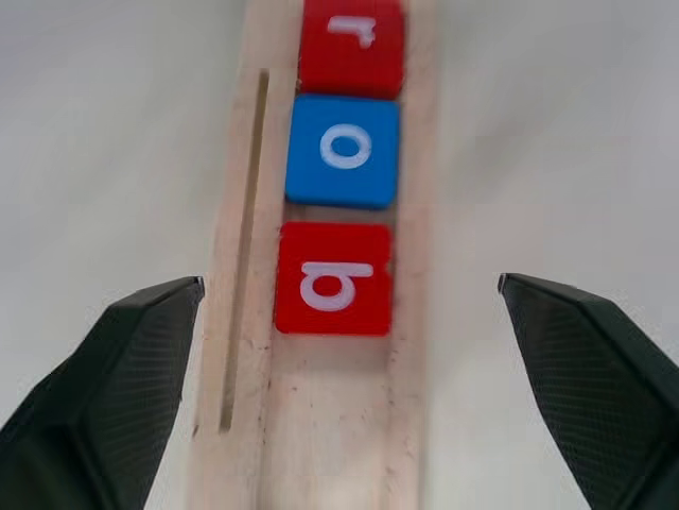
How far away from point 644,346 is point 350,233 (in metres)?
0.074

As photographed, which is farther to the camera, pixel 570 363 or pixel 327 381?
pixel 327 381

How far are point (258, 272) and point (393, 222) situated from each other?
0.044m

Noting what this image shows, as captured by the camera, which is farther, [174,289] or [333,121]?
[333,121]

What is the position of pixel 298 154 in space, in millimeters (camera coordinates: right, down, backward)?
(-10, -31, -127)

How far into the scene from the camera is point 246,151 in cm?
13.3

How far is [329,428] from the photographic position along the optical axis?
0.125 metres

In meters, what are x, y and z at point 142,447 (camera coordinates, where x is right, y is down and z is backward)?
(-0.032, 0.032, -0.069)

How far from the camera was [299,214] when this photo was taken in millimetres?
131

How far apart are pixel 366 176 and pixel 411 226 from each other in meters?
0.023

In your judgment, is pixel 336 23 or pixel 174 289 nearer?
pixel 174 289

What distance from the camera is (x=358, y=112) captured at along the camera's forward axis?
0.423 feet

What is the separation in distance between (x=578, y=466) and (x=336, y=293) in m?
0.067

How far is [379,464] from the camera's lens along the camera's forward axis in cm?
12.4

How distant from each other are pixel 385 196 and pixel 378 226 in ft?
0.033

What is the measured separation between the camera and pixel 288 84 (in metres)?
0.134

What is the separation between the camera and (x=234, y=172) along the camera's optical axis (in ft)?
0.433

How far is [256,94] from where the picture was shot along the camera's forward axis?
135 millimetres

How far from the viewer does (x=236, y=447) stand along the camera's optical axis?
0.117 meters

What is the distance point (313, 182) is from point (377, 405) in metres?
0.070

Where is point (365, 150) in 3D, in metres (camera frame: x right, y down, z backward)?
(0.010, -0.032, -0.126)
